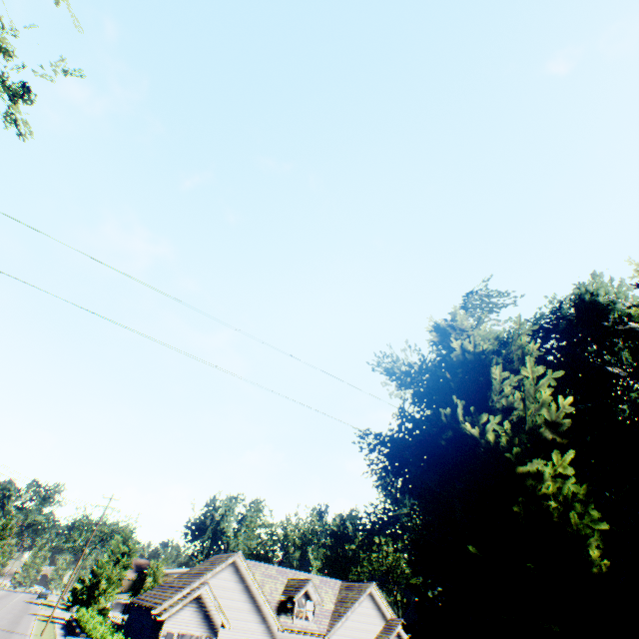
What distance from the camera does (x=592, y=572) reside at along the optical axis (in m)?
4.22

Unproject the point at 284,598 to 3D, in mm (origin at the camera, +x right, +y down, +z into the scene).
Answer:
(-3226, 25398, 29078)

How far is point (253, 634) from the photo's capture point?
83.8 feet

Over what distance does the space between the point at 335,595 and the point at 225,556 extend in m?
13.9

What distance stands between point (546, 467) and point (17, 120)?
73.3 ft

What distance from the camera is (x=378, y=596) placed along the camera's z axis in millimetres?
32656

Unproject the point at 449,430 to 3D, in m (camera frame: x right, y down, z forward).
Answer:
(2.38, 2.03, 5.84)

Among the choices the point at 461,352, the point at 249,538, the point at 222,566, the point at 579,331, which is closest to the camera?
the point at 461,352

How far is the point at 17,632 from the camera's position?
98.6 feet

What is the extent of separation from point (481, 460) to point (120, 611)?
104m

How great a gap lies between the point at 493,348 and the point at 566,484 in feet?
9.33

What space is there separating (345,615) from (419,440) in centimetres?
3432

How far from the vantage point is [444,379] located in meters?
7.12

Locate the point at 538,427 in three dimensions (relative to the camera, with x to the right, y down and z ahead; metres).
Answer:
(4.34, 2.15, 6.33)

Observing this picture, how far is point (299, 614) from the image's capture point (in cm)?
3238

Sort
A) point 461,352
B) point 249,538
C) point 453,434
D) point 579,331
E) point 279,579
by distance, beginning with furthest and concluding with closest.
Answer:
1. point 249,538
2. point 279,579
3. point 579,331
4. point 461,352
5. point 453,434

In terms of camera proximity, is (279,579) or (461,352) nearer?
(461,352)

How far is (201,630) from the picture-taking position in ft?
76.0

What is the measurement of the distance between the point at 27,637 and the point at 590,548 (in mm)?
46160

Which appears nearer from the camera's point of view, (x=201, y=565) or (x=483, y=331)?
(x=483, y=331)

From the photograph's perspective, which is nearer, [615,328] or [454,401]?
[454,401]

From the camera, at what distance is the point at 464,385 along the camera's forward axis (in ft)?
21.9

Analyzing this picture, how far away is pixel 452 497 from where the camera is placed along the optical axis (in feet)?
19.5
